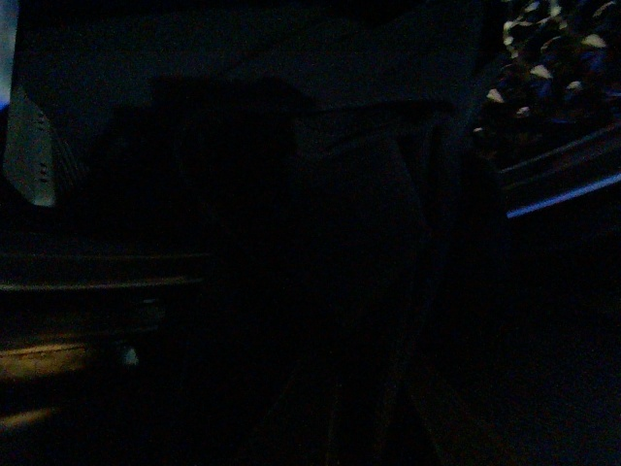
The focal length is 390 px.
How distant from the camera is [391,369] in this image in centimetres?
7.2

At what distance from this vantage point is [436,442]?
0.059m

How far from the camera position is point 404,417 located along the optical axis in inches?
2.59

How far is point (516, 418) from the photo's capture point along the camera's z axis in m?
0.080

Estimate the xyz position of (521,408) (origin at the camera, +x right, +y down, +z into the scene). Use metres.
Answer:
(0.045, 0.036, 0.081)

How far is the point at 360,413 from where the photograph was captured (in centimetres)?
7.4

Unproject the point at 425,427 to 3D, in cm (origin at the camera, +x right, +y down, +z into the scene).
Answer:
(1.8, 3.0, 6.1)

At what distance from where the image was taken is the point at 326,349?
7.5 centimetres

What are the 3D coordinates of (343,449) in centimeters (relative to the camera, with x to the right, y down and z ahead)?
(0.6, 4.0, 7.3)

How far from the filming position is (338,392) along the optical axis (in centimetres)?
6.7

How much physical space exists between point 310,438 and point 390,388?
0.019 m

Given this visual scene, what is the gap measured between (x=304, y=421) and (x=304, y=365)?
12 millimetres

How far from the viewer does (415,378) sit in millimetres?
69

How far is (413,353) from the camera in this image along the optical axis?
74 mm
